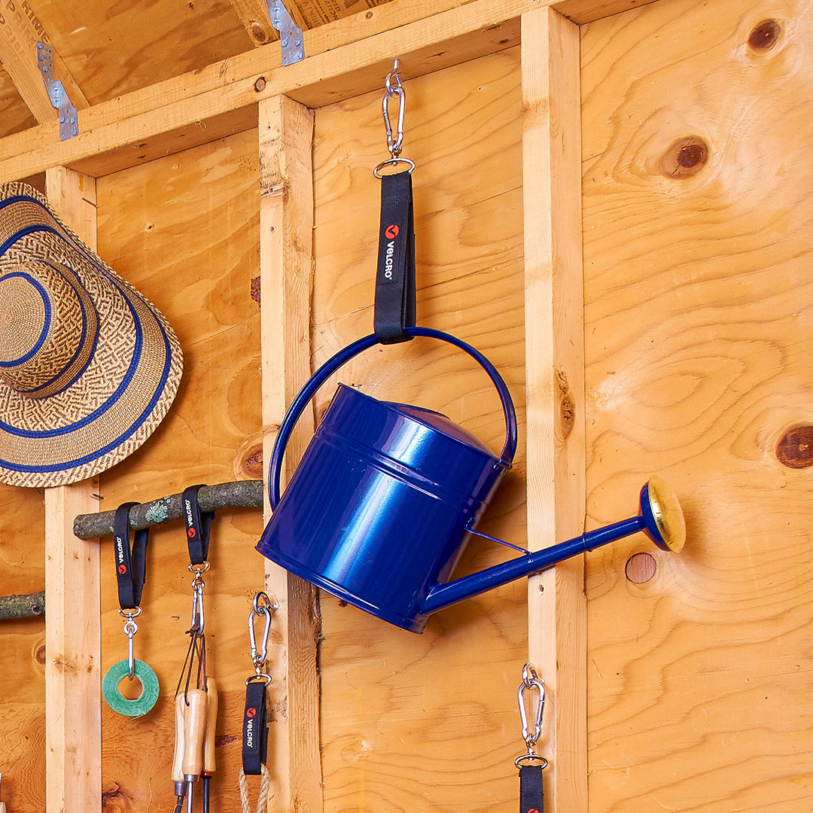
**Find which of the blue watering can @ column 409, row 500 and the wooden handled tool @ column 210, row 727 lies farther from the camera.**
wooden handled tool

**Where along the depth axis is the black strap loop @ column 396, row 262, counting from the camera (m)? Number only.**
1.94

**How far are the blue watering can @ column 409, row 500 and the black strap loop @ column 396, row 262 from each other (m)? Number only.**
0.31

